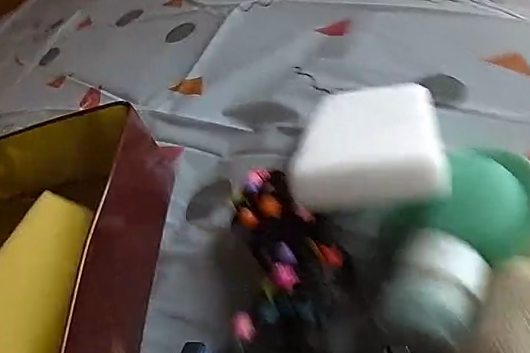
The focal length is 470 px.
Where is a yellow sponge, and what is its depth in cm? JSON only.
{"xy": [5, 338], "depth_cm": 18.0}
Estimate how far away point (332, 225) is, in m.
0.182
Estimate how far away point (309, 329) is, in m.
0.167
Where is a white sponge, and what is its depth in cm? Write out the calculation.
Pixel: (372, 146)
Endpoints: (292, 159), (440, 137)
Apparent size = sqrt((440 - 292)**2 + (159 - 137)**2) = 150 px
Actual size ~ 5.8 cm
Depth = focal length * actual size / apparent size = 470 * 5.8 / 150 = 18.2 cm
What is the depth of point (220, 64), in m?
0.309
